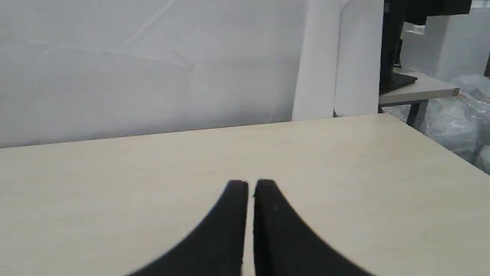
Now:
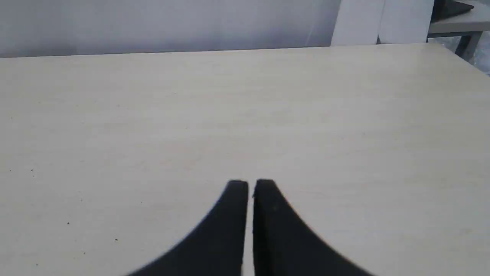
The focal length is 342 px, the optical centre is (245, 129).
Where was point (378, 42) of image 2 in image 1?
[334, 115]
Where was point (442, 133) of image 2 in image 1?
[400, 199]
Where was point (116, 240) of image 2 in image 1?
out of view
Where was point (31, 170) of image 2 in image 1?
out of view
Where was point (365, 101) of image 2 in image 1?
[327, 172]
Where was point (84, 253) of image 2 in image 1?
out of view
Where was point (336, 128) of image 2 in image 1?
[302, 202]
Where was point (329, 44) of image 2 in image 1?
[290, 120]
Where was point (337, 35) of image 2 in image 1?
[297, 110]
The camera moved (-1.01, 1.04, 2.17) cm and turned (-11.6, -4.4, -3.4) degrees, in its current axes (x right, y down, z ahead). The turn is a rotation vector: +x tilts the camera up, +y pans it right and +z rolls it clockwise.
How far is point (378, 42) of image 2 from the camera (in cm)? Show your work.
Match in image 1: (334, 115)
Lens distortion: small
Corrected for the turn = (334, 115) rotated by (11.6, 4.4, 3.4) degrees = (369, 49)
Disparity in x = 369 - 378 = -9 px, too small to triangulate
Depth: about 78.0 cm
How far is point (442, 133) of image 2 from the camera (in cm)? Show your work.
Match in image 1: (400, 199)
Lens distortion: small
Corrected for the turn = (400, 199) rotated by (11.6, 4.4, 3.4) degrees = (426, 140)
Disparity in x = 426 - 442 = -16 px
Pixels from centre = 426 - 245 = 181 px
Depth = (focal length * move right - pixels from centre * move ahead) / disparity = (342 * (-1.01) - 181 * 2.17) / (-16) = (-345.42 - 392.77) / (-16) = -738.19 / (-16) = 46.1 cm
